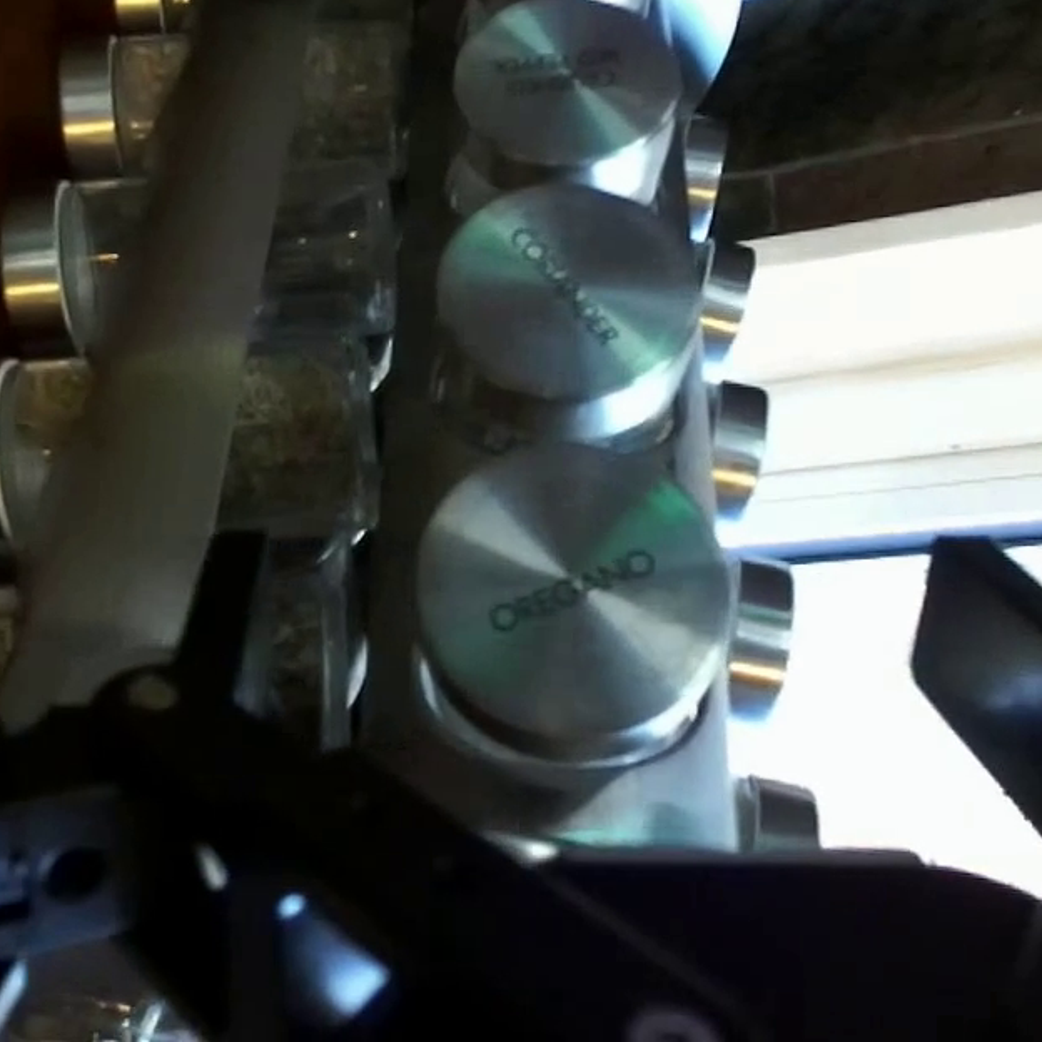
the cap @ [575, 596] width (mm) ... 47
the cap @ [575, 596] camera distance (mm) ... 184
